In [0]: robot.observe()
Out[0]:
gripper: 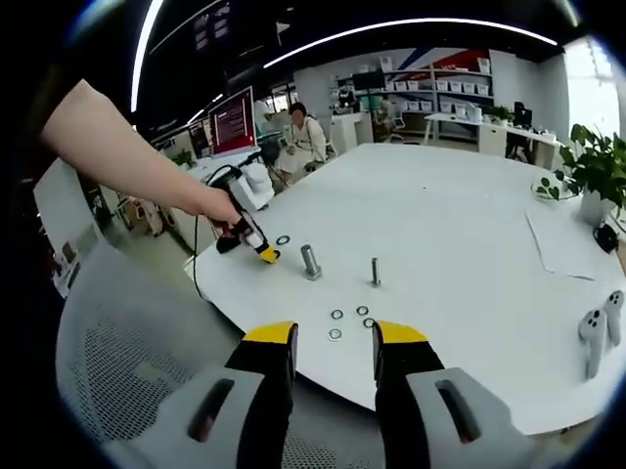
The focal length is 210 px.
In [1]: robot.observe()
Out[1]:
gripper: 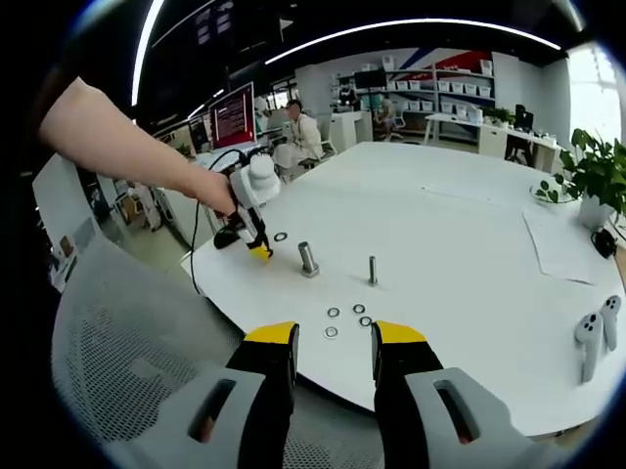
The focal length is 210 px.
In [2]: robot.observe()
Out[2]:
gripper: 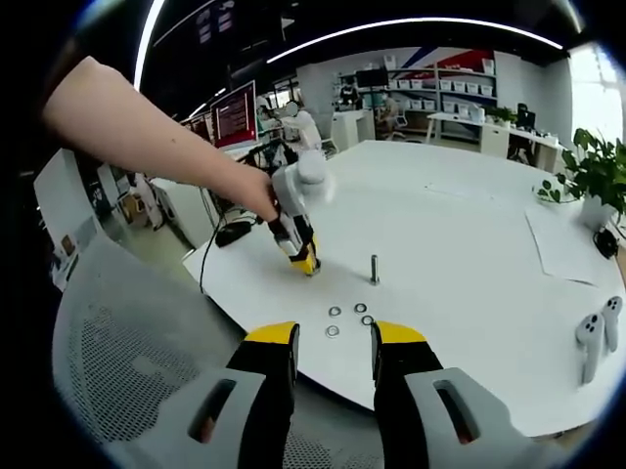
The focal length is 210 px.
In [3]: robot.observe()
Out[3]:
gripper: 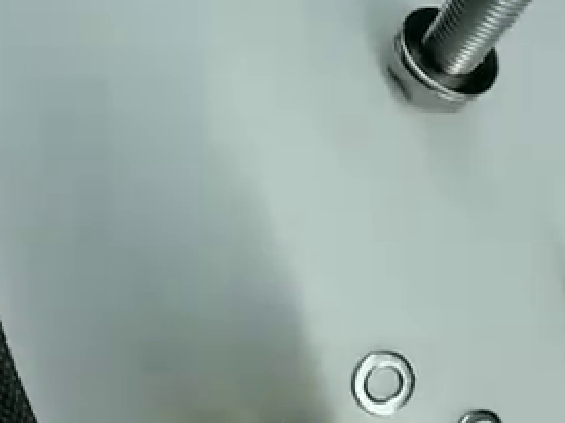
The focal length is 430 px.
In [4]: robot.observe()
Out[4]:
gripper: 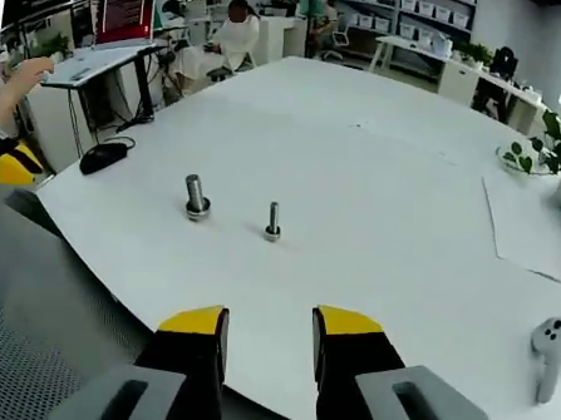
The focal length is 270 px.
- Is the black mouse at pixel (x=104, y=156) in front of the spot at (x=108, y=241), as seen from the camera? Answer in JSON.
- {"value": false}
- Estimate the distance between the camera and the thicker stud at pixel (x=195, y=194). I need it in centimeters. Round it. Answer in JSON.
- {"value_cm": 34}
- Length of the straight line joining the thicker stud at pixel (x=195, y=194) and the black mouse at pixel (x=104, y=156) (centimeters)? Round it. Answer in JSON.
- {"value_cm": 27}
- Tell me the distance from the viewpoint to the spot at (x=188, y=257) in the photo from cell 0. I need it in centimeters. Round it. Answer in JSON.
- {"value_cm": 192}
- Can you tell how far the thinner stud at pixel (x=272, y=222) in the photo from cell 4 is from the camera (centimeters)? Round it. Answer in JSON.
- {"value_cm": 33}
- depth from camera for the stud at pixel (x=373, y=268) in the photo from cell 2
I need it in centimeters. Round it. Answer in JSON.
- {"value_cm": 31}
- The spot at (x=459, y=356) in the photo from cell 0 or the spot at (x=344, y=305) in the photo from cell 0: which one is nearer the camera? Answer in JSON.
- {"value": "spot at (x=459, y=356) in the photo from cell 0"}
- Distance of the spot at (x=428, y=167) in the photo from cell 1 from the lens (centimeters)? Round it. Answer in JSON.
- {"value_cm": 72}
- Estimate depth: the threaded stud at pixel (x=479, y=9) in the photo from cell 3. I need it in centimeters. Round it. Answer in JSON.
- {"value_cm": 10}
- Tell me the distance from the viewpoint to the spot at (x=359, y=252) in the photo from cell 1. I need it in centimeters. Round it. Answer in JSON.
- {"value_cm": 41}
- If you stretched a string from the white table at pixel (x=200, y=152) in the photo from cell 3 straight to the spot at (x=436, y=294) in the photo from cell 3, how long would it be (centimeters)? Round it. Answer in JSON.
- {"value_cm": 9}
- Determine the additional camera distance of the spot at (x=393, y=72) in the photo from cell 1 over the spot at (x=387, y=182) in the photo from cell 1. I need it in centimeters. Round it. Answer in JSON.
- {"value_cm": 324}
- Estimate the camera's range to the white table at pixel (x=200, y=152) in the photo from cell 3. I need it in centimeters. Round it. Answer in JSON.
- {"value_cm": 13}
